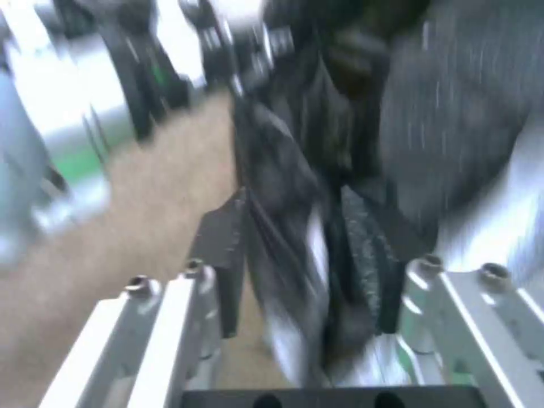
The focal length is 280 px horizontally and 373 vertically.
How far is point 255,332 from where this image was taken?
0.579 m

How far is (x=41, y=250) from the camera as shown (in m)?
0.725
